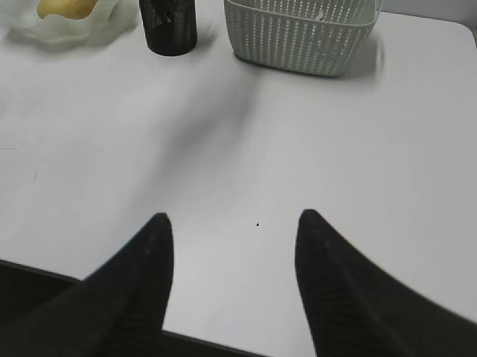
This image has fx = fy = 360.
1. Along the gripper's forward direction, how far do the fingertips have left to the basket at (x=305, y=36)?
14.9 in.
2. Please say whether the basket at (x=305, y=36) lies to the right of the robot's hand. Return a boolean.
True
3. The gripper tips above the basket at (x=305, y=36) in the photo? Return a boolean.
False.
